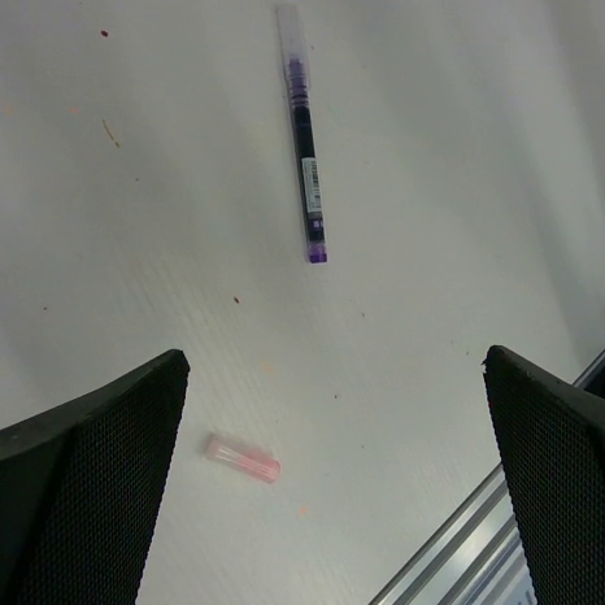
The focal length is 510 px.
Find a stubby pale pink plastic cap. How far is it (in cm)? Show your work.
Position in the image: (243, 458)
Endpoints: (209, 443), (280, 473)
Span in pixels = sqrt((280 - 209)**2 + (473 - 443)**2) = 77 px
Physical span ~ 4.1 cm
Depth = focal length * physical span / span in pixels = 510 * 4.1 / 77 = 27.2 cm
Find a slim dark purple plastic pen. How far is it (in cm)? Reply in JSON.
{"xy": [307, 151], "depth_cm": 28.1}
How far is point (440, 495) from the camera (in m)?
0.347
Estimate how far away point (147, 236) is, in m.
0.239
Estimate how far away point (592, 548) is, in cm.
8.6
